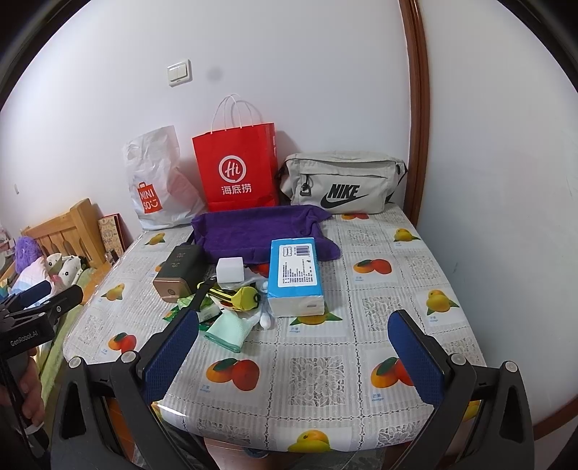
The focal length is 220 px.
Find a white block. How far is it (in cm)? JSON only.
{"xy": [229, 268], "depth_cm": 38.9}
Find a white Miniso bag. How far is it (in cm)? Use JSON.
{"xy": [165, 199], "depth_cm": 58.0}
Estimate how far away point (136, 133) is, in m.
0.622
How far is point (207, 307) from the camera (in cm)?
34.3
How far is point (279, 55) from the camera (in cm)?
51.2
